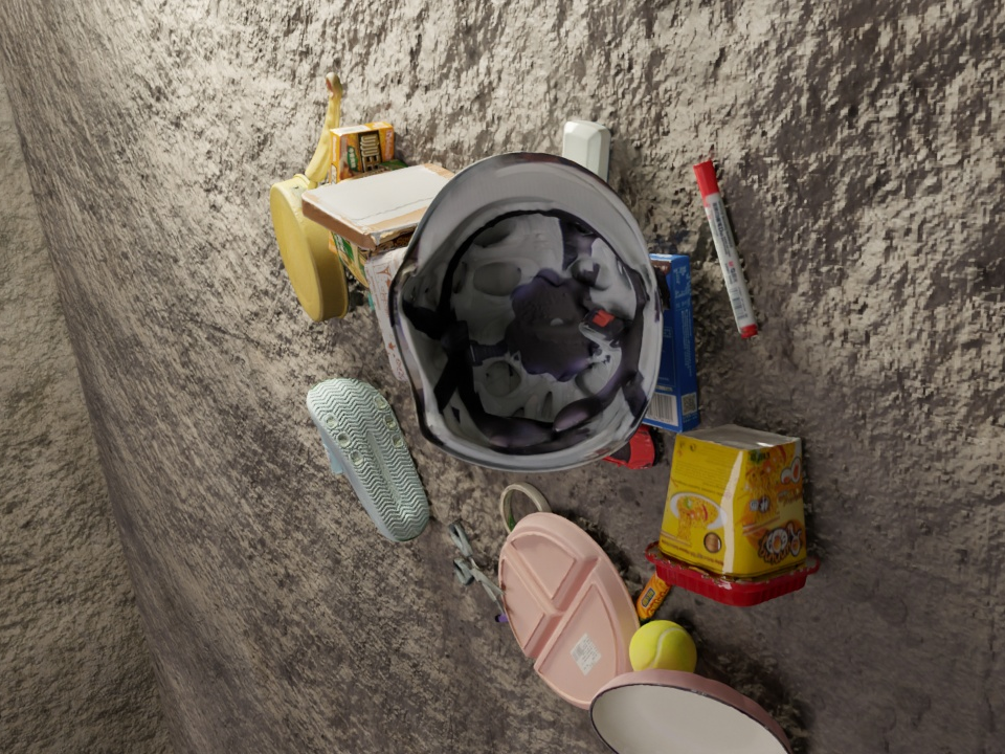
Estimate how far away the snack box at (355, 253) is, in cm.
111.1
